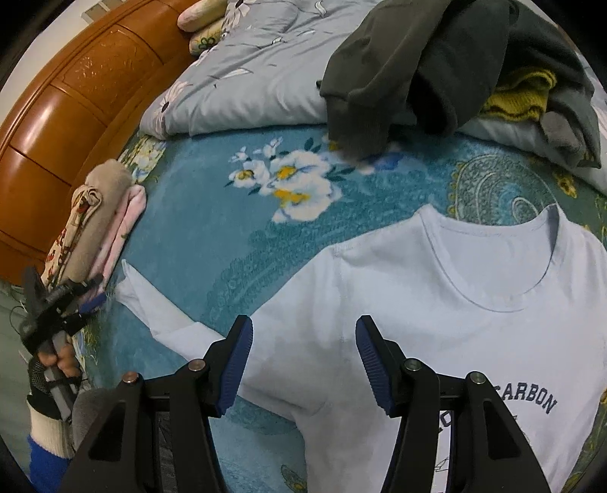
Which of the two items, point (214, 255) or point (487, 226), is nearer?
point (487, 226)

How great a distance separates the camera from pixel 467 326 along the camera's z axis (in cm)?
13.8

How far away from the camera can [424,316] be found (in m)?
0.153

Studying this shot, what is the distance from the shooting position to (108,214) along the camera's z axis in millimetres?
319

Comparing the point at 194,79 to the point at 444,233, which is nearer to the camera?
the point at 444,233

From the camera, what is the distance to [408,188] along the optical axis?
19.8cm

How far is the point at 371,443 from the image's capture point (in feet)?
0.437

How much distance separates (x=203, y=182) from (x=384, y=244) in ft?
0.928

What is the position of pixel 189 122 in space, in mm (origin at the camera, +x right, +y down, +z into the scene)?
(-211, -257, 343)

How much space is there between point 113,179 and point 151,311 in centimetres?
27.4

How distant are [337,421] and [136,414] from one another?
0.152 m

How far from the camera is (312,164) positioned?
0.826 ft

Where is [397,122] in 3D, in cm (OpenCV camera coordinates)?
(10.7, -15.5, 21.5)

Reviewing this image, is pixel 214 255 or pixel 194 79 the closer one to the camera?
pixel 214 255

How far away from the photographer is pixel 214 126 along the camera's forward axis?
33.4 centimetres

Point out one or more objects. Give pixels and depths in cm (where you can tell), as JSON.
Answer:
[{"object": "white long-sleeved T-shirt", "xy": [436, 303], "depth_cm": 15.2}, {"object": "teal floral blanket", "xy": [213, 212], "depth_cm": 28.9}, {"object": "wooden headboard", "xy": [65, 114]}, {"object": "grey duvet", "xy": [247, 87], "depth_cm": 28.7}]

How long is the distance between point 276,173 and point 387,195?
0.137 metres

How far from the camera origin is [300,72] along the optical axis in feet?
0.847
